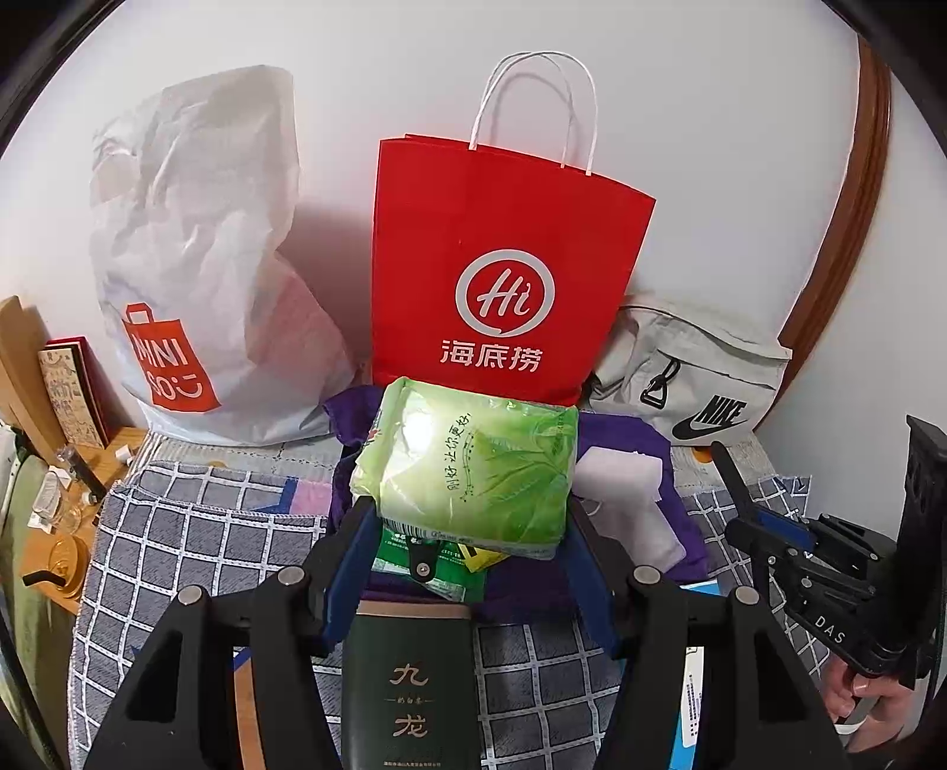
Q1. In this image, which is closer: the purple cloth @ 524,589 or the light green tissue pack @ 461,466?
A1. the light green tissue pack

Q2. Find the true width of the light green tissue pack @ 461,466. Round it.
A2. around 7cm

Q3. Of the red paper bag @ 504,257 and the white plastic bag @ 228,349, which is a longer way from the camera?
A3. the red paper bag

